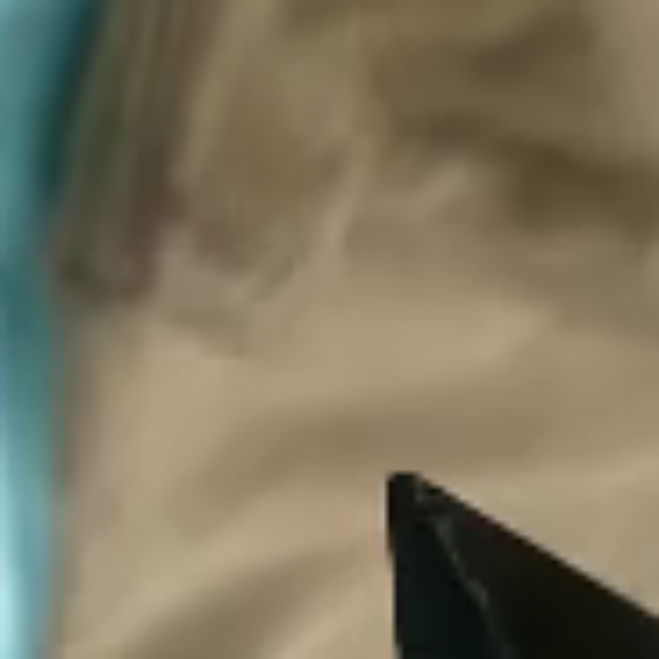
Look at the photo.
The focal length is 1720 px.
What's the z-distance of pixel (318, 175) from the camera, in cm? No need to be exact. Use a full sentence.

From the viewpoint of this photo, pixel (318, 175) is 20 cm away.

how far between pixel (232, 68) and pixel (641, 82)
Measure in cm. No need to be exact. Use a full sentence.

Pixel (641, 82) lies at a distance from pixel (232, 68) of about 7 cm.

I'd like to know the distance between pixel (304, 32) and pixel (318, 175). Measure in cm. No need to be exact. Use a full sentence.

The actual distance between pixel (304, 32) and pixel (318, 175) is close to 2 cm.

